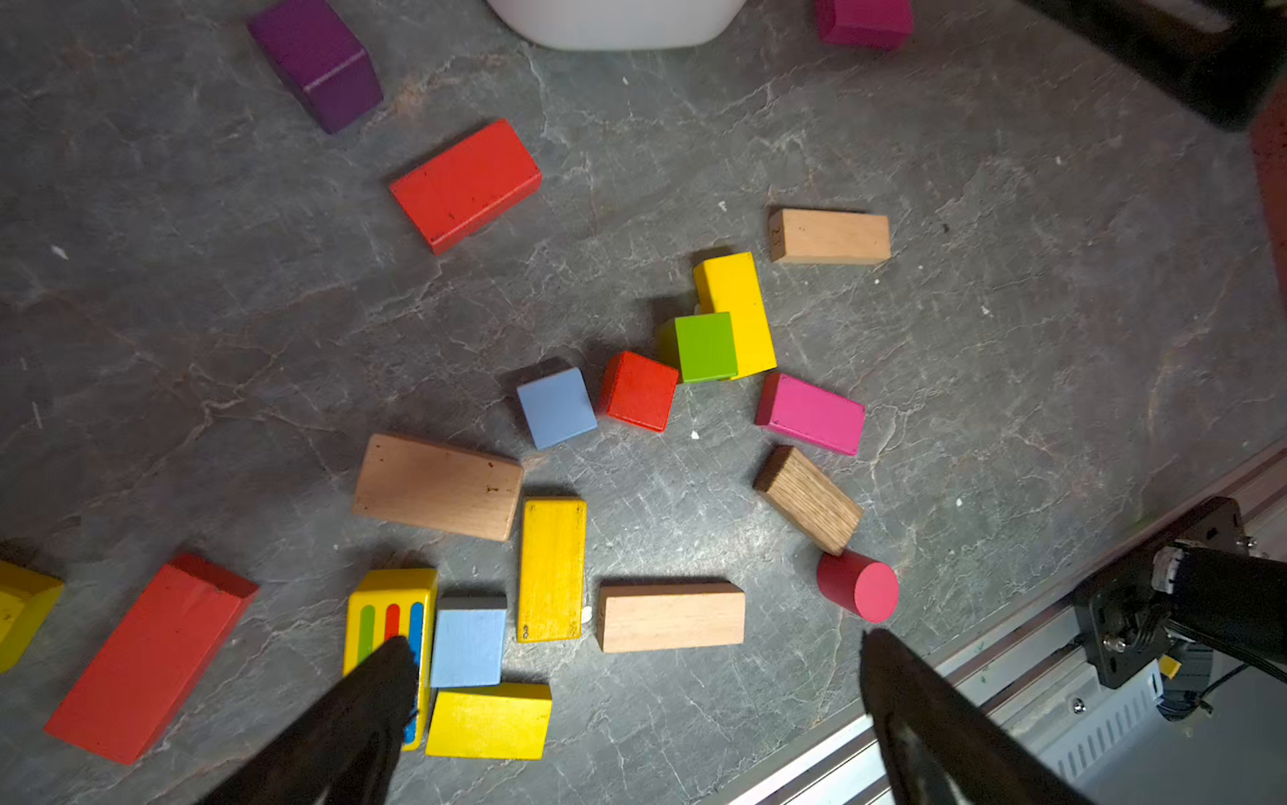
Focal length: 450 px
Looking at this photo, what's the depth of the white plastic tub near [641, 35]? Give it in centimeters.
roughly 22.2 centimeters
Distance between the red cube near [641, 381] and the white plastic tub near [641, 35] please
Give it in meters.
roughly 0.161 meters
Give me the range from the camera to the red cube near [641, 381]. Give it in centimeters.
roughly 20.7 centimeters
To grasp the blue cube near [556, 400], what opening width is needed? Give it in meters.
roughly 0.030 meters
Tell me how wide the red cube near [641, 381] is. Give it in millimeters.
roughly 33 millimeters
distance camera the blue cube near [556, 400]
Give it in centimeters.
roughly 21.0 centimeters
